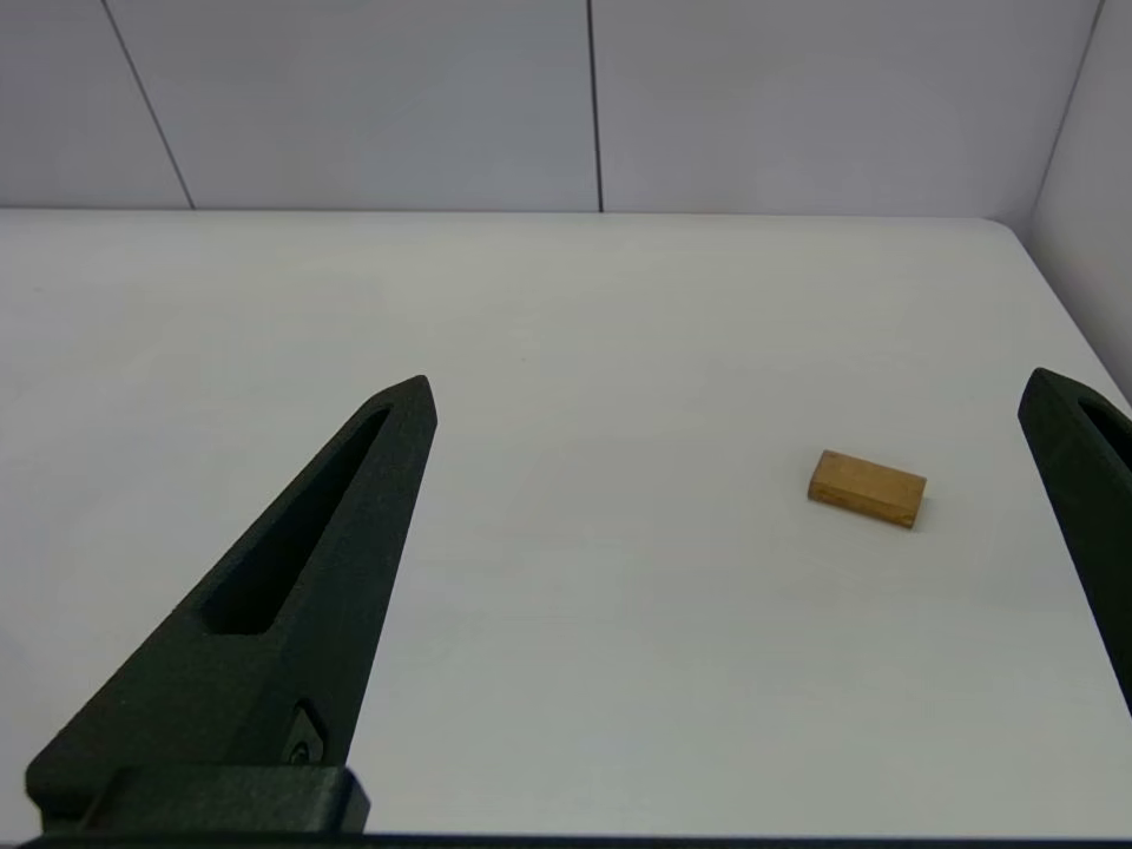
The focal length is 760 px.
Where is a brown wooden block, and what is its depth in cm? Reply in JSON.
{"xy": [866, 487], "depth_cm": 41.5}
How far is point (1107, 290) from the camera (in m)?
0.563
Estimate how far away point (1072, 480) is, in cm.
10.9
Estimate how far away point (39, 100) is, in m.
0.669
